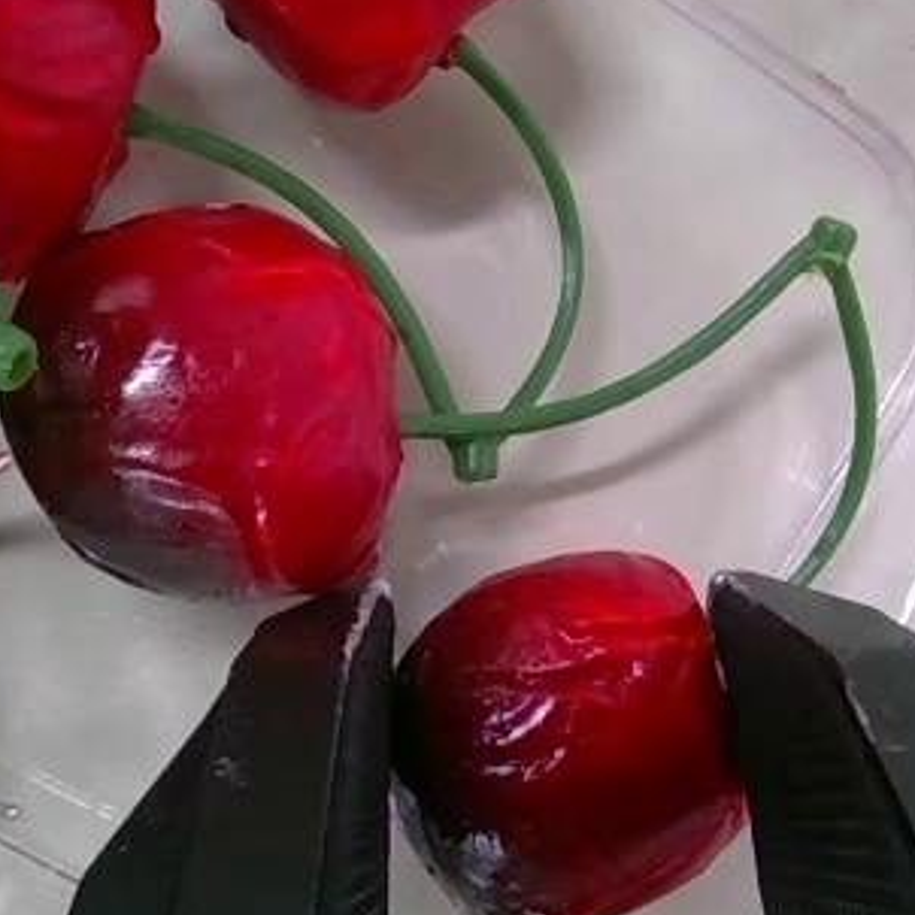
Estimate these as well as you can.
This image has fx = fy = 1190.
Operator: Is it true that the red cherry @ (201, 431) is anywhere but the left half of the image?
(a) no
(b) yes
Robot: (a) no
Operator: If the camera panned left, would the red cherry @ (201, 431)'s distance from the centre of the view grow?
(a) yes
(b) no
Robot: (b) no
